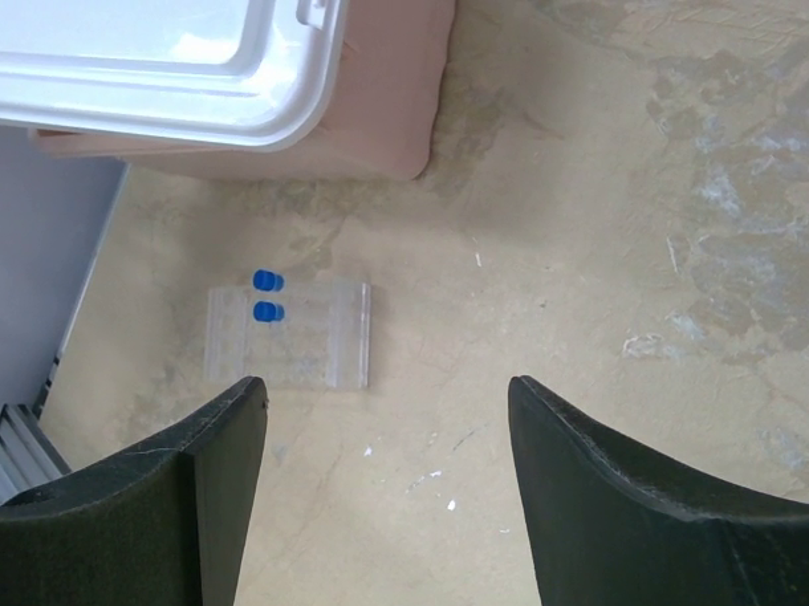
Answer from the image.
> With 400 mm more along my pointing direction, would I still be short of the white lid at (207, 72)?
No.
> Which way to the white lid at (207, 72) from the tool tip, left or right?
left
